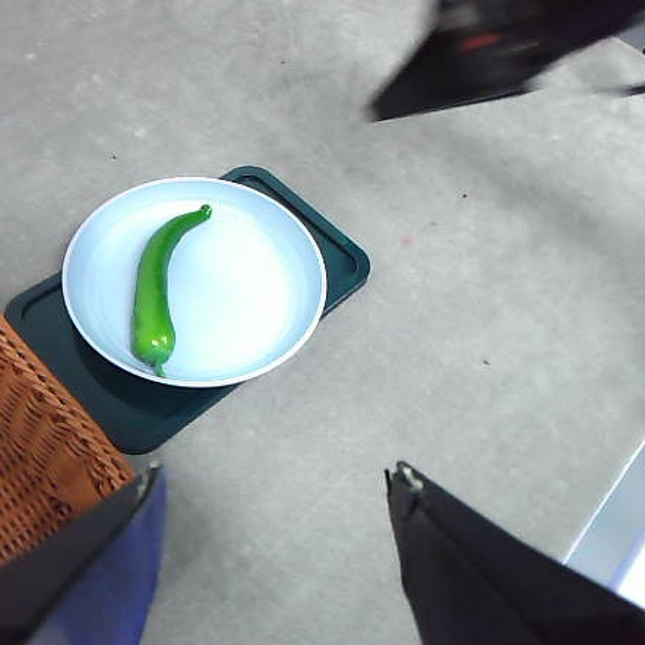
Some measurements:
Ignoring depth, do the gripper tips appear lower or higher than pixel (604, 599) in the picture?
In the picture, the gripper tips appear higher than pixel (604, 599).
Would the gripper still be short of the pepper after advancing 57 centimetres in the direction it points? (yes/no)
No
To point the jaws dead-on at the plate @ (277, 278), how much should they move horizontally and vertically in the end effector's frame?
It's 0.4 centimetres left and 6.5 centimetres down in the gripper's frame.
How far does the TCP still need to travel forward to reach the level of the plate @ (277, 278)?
43.5 centimetres ahead.
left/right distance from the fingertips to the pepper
Approximately 9.7 centimetres left.
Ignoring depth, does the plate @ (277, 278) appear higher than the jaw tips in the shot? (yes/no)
Yes.
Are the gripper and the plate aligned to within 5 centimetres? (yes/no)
No
